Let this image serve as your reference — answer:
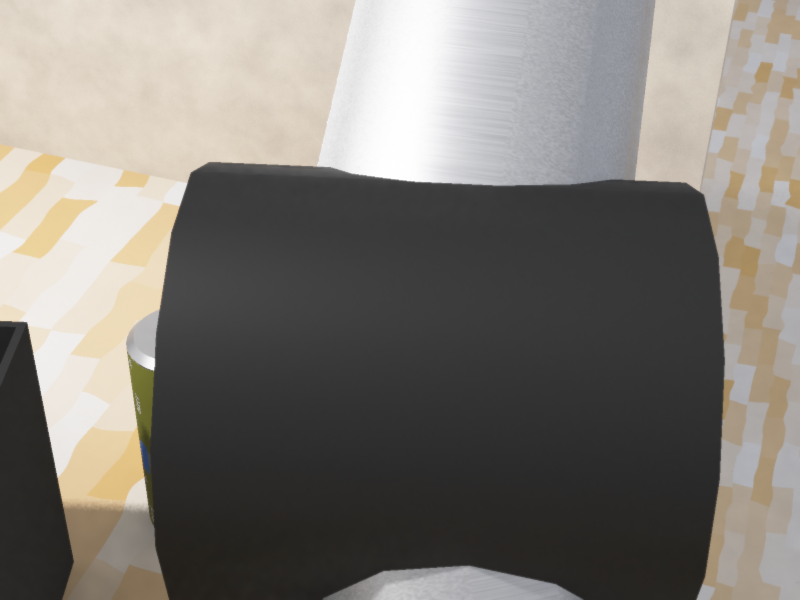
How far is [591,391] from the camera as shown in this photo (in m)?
0.21

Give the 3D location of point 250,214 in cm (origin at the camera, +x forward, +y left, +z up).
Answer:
(22.1, 2.5, 1.4)

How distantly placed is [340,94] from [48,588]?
505 mm

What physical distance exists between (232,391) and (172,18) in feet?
2.60

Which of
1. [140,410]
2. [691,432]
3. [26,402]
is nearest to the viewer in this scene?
[691,432]

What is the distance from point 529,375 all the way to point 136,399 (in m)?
0.52

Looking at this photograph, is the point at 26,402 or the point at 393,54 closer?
the point at 393,54

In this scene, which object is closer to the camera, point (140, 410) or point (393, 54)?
point (393, 54)

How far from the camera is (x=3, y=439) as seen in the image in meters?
0.61

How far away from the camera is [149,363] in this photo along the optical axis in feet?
2.21

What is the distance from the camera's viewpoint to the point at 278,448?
0.681ft

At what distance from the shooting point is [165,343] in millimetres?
208

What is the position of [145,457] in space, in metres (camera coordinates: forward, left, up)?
(0.724, 0.137, -0.085)

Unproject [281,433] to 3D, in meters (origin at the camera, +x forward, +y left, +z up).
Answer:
(0.208, 0.018, -0.021)

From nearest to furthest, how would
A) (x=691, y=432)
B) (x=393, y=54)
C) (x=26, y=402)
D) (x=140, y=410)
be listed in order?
(x=691, y=432), (x=393, y=54), (x=26, y=402), (x=140, y=410)

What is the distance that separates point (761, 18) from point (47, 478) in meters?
2.54

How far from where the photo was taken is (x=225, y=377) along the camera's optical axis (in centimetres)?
20.8

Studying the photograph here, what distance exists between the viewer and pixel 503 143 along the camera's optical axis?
23.3 centimetres

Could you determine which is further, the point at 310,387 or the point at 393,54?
the point at 393,54

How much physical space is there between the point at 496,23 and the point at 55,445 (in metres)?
0.63

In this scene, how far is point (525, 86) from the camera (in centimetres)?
23.9

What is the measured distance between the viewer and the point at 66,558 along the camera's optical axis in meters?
0.73

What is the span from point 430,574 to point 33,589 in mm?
499
